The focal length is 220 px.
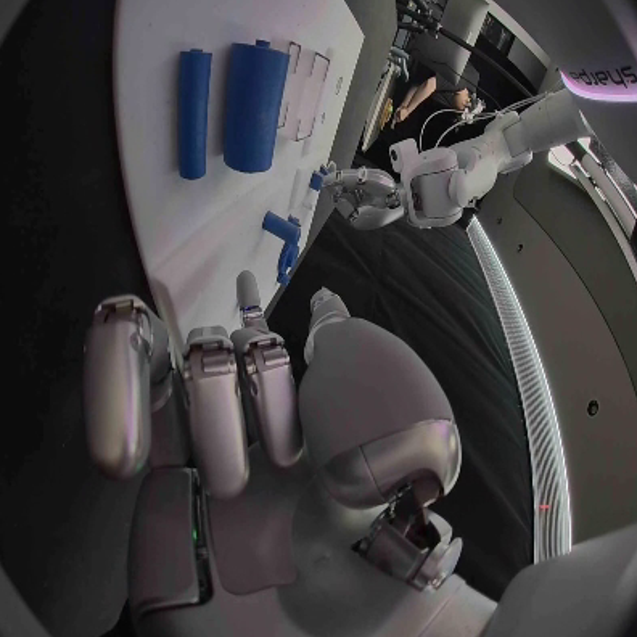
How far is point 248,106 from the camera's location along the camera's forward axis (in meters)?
0.09

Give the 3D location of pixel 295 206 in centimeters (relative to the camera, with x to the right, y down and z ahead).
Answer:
(-3.5, -13.7, 31.4)

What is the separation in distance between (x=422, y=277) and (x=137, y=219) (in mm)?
1724

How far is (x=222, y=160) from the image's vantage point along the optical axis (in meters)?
0.12

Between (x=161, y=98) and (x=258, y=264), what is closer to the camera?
(x=161, y=98)

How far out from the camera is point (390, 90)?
57.25 inches

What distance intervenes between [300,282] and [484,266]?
2385mm

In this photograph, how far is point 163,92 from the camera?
59mm

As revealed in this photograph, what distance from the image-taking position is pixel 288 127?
0.511 feet

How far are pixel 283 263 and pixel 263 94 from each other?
28.1 cm

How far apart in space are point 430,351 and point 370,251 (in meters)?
0.67

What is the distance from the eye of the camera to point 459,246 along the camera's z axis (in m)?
2.24

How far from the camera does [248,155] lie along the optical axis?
10.7 cm

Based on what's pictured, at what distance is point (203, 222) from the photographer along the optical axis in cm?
13.1

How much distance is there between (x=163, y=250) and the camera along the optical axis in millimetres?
105

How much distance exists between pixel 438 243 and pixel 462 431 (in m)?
1.62

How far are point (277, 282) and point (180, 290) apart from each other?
1.000 feet

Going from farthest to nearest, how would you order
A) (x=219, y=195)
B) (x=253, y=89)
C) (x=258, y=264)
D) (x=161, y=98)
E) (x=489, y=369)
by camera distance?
(x=489, y=369), (x=258, y=264), (x=219, y=195), (x=253, y=89), (x=161, y=98)

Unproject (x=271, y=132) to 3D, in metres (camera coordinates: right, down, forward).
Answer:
(-0.027, -0.086, 0.106)

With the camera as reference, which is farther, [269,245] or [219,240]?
[269,245]

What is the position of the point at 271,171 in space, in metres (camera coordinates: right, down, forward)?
(-0.047, -0.117, 0.194)

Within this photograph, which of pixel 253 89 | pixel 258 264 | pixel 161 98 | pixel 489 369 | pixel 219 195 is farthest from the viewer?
pixel 489 369

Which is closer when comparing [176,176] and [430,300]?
[176,176]
